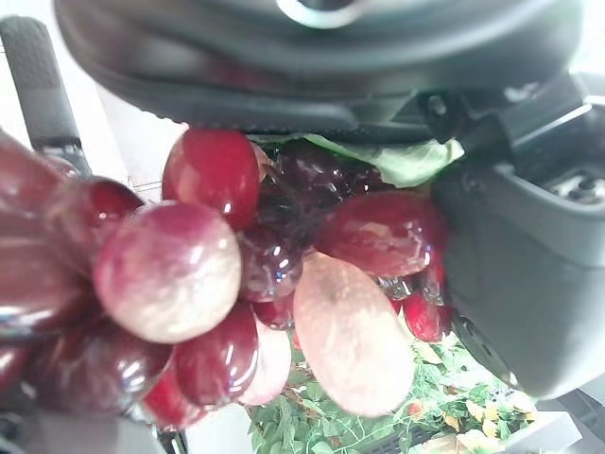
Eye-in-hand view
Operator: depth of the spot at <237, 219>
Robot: Estimated at 2.6 inches.
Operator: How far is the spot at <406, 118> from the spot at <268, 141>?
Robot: They're about 1.5 inches apart.
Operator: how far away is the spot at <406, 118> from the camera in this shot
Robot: Close to 2.4 inches.
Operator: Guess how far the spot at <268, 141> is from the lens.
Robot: Roughly 3.2 inches.
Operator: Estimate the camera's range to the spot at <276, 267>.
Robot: The spot at <276, 267> sits about 2.6 inches away.
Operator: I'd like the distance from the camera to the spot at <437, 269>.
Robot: Depth: 2.9 inches.
